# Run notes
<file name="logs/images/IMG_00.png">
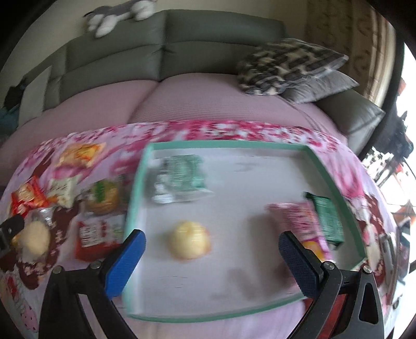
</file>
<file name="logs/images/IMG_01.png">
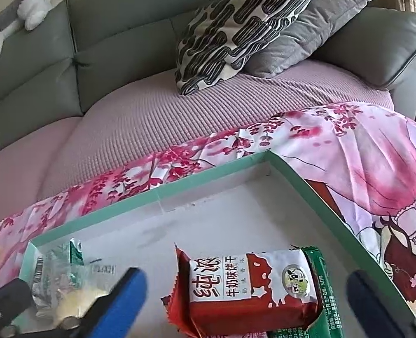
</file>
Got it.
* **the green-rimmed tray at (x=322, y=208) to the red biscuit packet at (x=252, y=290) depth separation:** 0.07 metres.
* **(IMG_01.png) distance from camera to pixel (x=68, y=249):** 0.21 metres.
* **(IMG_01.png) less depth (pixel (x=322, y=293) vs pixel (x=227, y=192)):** Pixel (x=322, y=293).
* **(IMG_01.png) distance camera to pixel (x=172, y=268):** 0.20 metres.
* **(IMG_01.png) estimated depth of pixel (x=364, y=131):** 0.30 metres.
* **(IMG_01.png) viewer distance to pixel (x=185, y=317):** 0.11 metres.
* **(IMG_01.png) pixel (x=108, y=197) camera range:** 0.30 metres.
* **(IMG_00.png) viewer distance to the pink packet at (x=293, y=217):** 0.16 metres.
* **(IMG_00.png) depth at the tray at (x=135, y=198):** 0.17 metres.
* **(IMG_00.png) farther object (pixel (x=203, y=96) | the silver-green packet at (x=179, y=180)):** Pixel (x=203, y=96).
